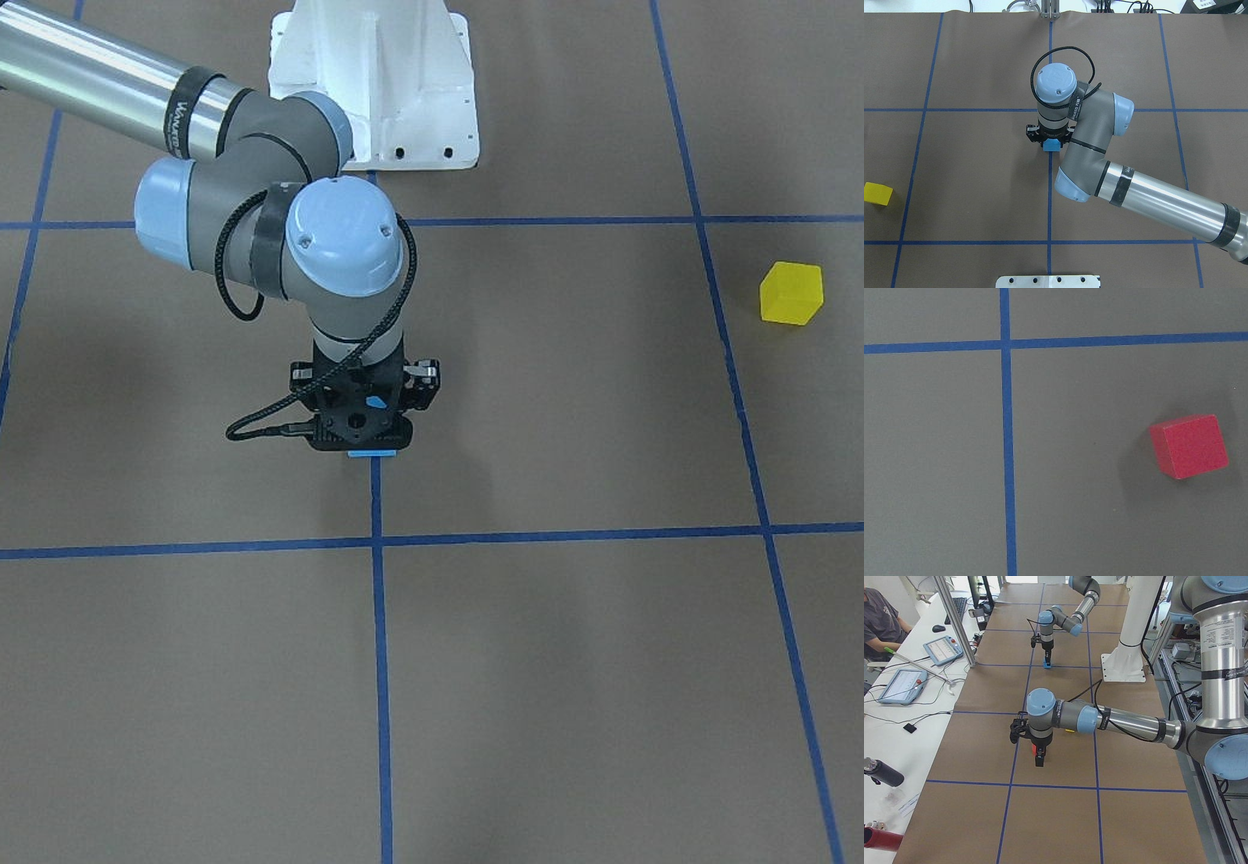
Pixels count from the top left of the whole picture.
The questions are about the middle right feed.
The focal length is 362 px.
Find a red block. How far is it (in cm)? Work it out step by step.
Position in the image: (1188, 447)
Opposite edges: (1155, 455), (1223, 437)
Apparent size = sqrt((1223 - 1155)^2 + (455 - 437)^2) = 70 px
Physical size ≈ 6.7 cm
Depth = focal length * physical size / apparent size = 362 * 6.7 / 70 = 34.6 cm
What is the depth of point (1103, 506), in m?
0.384
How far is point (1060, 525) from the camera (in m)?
0.384
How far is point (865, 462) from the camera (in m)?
0.389
